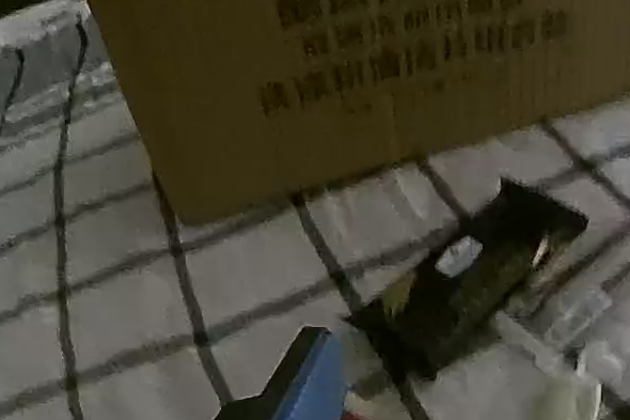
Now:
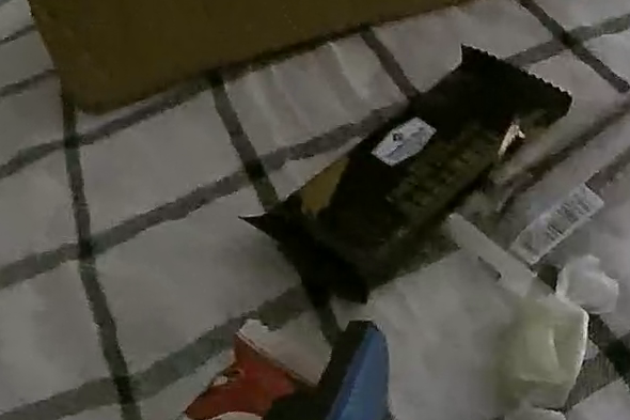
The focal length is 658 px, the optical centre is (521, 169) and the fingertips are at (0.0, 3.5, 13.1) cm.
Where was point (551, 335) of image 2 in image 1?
[573, 401]
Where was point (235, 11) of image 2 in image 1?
[312, 145]
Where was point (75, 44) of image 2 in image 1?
[178, 171]
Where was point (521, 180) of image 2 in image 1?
[550, 285]
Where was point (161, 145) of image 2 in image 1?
[257, 255]
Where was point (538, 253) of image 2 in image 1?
[563, 341]
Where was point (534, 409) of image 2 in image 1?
out of view
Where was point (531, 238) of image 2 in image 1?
[558, 330]
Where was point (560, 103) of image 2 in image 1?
[579, 223]
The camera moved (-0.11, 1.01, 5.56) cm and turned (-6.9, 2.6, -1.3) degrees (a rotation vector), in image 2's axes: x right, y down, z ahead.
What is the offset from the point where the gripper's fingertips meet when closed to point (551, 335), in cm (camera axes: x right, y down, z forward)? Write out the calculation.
Match in image 1: (573, 401)
Lens distortion: too large to triangulate
Depth by eye ≈ 14.7 cm
Right of the camera = (x − centre x) × depth ÷ focal length = (551 − 521) × 14.7 ÷ 658 = 0.7 cm
Down from the camera = (y − centre y) × depth ÷ focal length = (335 − 169) × 14.7 ÷ 658 = 3.7 cm
Offset = (right, down, depth) − fingertips = (0.7, 3.7, 14.7) − (0.0, 3.5, 13.1) = (0.7, 0.2, 1.6) cm
Would closing now pinch that exact spot? maybe
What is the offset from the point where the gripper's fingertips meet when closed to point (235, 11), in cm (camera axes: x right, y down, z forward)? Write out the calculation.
Match in image 1: (312, 145)
Lens distortion: too large to triangulate
Depth by eye ≈ 20.2 cm
Right of the camera ≈ -9.6 cm
Down from the camera ≈ -5.3 cm
Offset = (right, down, depth) − fingertips = (-9.6, -5.3, 20.2) − (0.0, 3.5, 13.1) = (-9.6, -8.8, 7.1) cm
Would closing now pinch that exact spot? no
